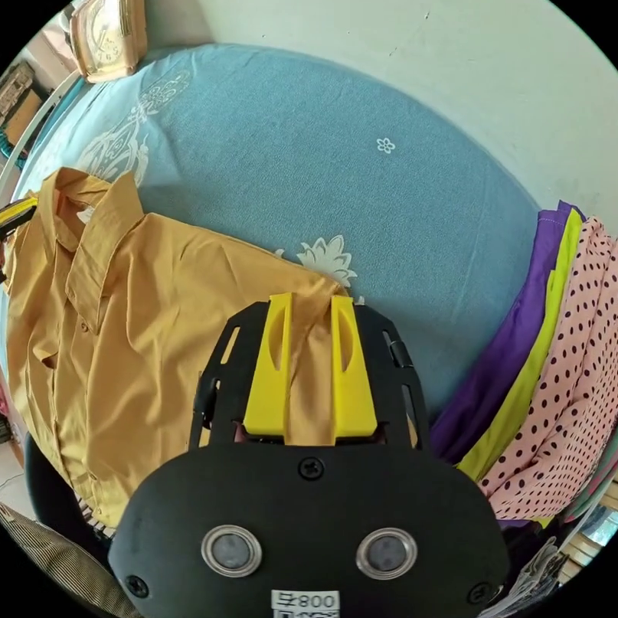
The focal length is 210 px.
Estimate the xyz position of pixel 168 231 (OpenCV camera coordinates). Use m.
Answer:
(-0.131, -0.071, 0.166)

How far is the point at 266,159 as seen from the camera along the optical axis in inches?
6.92

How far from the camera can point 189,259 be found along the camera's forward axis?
0.165 meters

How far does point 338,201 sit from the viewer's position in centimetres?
17.8

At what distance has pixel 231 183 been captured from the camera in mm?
176

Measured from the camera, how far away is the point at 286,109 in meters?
0.174

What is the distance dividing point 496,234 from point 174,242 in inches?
13.26

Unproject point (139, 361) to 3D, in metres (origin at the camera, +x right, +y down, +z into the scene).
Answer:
(-0.165, 0.052, 0.168)

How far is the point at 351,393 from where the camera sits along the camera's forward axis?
2.77 inches

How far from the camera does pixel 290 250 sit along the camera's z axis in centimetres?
17.9

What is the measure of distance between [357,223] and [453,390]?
19.2 centimetres

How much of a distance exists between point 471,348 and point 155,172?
15.36 inches

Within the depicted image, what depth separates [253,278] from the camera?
0.166 metres

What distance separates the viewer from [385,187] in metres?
0.178

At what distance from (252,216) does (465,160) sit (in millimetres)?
257

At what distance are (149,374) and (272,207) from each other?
7.72 inches

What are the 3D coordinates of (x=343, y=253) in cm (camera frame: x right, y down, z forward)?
(3.0, -4.8, 18.0)

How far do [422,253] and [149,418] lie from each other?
0.318 meters
